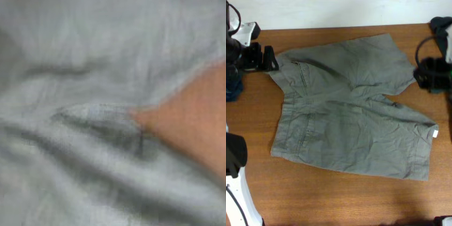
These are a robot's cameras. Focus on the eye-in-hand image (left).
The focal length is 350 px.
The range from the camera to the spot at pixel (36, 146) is 415 mm.
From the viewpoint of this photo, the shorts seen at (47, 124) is 416 mm away.
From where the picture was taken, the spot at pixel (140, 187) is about 382 mm away.
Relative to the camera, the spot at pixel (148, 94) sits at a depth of 396 mm.
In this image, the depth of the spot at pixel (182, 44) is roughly 396 mm.
